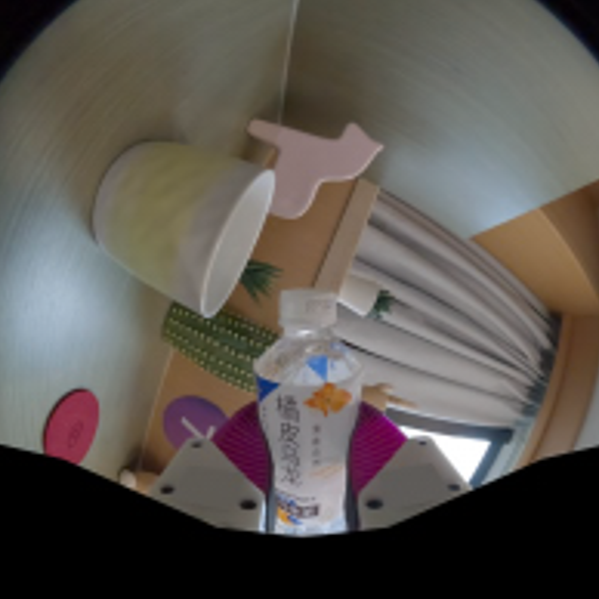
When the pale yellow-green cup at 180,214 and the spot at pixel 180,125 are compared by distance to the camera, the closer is the pale yellow-green cup at 180,214.
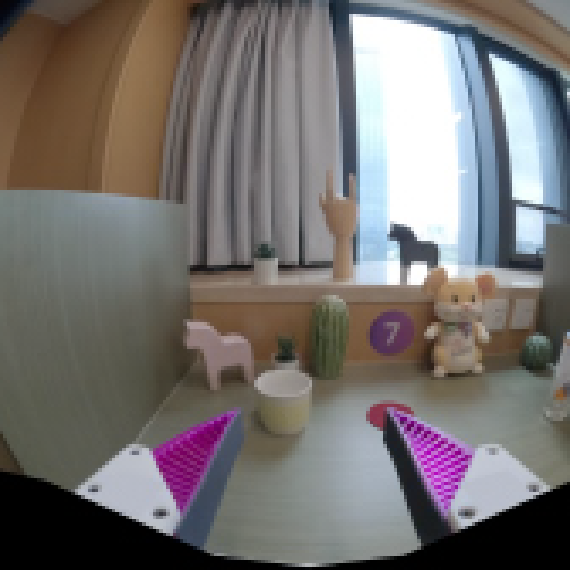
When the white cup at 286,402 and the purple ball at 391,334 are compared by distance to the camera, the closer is the white cup.
